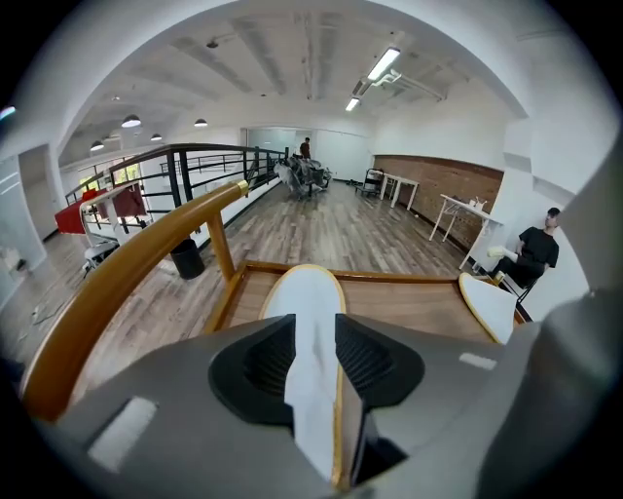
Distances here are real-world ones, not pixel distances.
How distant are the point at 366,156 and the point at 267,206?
4.928 m

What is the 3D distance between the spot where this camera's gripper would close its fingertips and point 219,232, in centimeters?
15.7

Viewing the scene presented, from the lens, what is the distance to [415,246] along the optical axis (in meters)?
1.820

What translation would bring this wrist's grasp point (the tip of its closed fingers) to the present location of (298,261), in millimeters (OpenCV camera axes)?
(-142, 103, 1200)

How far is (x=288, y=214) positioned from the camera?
2246 mm

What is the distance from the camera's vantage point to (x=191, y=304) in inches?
30.94

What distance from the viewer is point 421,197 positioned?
117.48 inches

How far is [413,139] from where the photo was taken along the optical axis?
2874mm

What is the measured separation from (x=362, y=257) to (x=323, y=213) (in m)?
1.209

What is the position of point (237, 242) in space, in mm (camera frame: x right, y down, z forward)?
(-821, -23, 1475)

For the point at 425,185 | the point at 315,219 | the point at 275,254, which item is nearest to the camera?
the point at 275,254

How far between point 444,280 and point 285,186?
4.411 m

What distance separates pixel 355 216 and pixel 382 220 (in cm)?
50.9

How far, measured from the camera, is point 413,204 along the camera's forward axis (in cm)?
327.4

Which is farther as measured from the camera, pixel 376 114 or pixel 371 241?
pixel 376 114

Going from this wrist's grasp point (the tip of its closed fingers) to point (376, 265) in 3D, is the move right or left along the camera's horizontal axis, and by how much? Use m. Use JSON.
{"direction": "right", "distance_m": 0.618}

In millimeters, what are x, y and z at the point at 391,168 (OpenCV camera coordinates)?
(2603, -2529, 4204)

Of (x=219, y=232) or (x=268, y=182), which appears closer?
(x=219, y=232)

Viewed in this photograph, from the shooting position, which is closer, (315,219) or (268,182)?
(315,219)

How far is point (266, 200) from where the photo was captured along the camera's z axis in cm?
281.2

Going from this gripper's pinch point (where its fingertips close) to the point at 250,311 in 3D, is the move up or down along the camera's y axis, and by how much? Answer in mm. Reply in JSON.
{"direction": "down", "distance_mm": 35}

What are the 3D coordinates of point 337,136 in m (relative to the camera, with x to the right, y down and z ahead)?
(0.928, -4.152, 4.886)

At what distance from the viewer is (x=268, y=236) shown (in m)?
1.642

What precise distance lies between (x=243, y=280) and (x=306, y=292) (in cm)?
10.1

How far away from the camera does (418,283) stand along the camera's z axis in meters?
0.245

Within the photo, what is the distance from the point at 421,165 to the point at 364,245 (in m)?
3.043

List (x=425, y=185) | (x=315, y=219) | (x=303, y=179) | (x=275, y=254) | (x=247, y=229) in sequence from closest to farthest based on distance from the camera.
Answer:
1. (x=275, y=254)
2. (x=247, y=229)
3. (x=315, y=219)
4. (x=425, y=185)
5. (x=303, y=179)
